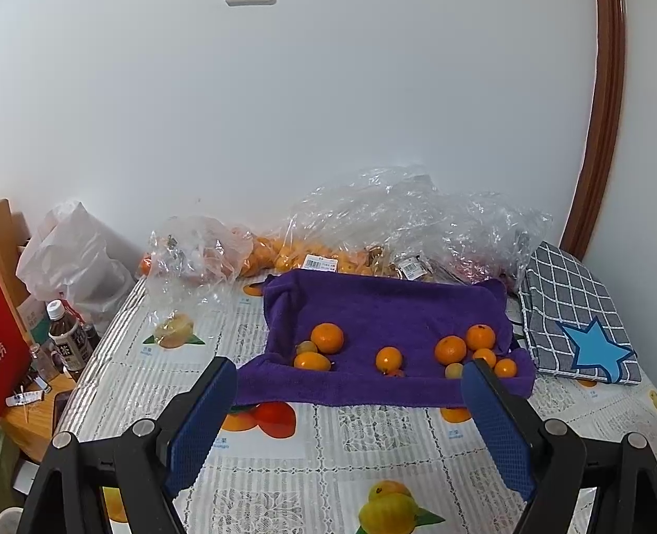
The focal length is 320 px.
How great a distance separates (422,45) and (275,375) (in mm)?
587

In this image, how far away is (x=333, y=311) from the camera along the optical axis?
47.1 centimetres

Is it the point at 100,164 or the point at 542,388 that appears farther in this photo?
the point at 100,164

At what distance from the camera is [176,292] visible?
426 mm

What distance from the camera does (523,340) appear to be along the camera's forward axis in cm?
43.6

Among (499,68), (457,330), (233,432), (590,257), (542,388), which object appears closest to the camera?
(233,432)

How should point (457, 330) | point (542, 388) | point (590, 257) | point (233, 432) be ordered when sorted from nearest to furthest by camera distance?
point (233, 432), point (542, 388), point (457, 330), point (590, 257)

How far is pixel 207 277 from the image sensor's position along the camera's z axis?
46.4 cm

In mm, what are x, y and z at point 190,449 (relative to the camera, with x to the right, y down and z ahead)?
(-38, 48, 71)

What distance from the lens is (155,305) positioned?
386 millimetres

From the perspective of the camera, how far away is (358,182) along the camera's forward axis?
56.3 centimetres

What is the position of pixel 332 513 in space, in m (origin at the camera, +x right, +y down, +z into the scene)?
(-0.001, 0.213, 0.219)

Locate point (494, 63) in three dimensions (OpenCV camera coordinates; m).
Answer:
(0.322, -0.412, 0.484)

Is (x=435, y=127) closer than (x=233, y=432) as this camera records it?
No

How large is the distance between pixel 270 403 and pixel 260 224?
15.03 inches

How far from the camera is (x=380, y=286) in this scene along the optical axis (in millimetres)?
499

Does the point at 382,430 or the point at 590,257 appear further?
the point at 590,257

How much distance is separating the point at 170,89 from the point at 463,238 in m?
0.612

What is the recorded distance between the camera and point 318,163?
574 mm

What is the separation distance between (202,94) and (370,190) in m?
0.362

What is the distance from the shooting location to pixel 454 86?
512mm

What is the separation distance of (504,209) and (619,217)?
393 millimetres

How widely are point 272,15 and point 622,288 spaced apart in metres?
0.915
